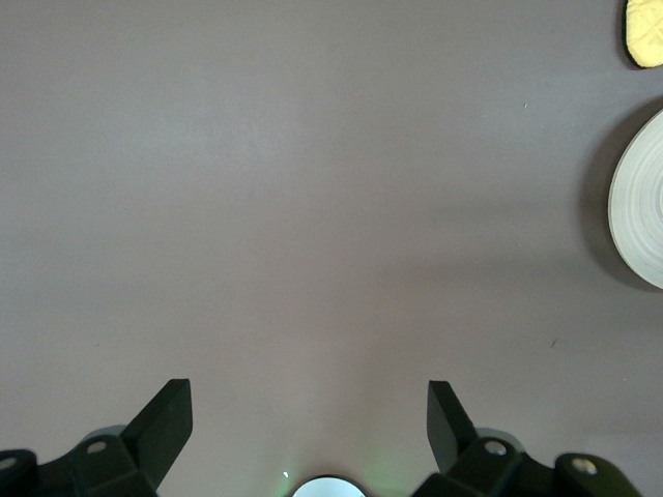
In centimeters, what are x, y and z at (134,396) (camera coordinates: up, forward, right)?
(-25.2, 70.0, -35.3)

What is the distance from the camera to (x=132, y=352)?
683 mm

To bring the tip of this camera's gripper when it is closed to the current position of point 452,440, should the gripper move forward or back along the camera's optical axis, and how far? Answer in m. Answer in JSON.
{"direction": "back", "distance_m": 0.048}

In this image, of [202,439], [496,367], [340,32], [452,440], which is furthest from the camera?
[202,439]

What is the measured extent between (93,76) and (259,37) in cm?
25.4

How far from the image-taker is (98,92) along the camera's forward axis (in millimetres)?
593

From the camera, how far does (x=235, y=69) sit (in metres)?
0.58

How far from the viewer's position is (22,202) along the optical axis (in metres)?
0.63

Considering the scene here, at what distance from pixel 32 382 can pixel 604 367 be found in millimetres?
982

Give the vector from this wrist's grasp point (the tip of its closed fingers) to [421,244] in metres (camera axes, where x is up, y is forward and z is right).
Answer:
(0.075, 0.462, 0.145)

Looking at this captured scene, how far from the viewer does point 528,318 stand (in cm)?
64.8

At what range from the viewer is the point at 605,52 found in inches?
22.06

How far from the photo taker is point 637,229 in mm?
590

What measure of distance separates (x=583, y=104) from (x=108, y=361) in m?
0.86

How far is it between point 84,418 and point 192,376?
0.730ft

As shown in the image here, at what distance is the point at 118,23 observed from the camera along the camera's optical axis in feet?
1.88

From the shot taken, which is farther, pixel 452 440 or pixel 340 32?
pixel 340 32

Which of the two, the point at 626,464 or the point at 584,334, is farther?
the point at 626,464

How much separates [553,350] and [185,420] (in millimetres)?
666

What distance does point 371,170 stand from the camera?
1.979ft

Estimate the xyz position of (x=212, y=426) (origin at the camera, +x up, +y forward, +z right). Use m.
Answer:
(-0.307, 0.708, -0.216)

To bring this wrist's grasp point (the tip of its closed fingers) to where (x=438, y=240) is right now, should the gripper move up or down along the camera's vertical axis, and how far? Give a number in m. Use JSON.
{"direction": "up", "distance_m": 0.081}

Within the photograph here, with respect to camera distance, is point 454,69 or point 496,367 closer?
point 454,69

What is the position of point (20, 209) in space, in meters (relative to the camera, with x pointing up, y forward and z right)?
(0.069, 0.635, -0.502)

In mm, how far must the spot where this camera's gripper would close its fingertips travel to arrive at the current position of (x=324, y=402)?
562

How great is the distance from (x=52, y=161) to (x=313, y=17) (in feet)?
1.49

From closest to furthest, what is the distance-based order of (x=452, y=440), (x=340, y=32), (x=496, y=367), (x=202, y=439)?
1. (x=452, y=440)
2. (x=340, y=32)
3. (x=496, y=367)
4. (x=202, y=439)
